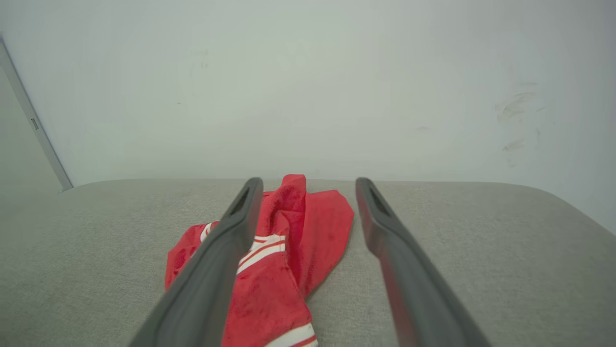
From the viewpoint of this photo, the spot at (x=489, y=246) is 28.4 cm away.
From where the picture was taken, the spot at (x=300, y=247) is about 24.9 cm away.
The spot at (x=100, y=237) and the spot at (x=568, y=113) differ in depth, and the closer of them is the spot at (x=100, y=237).
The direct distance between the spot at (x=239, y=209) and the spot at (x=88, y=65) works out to 91.9 cm.
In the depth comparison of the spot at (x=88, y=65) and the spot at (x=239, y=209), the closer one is the spot at (x=239, y=209).
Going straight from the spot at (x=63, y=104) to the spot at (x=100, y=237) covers 71.4 cm.
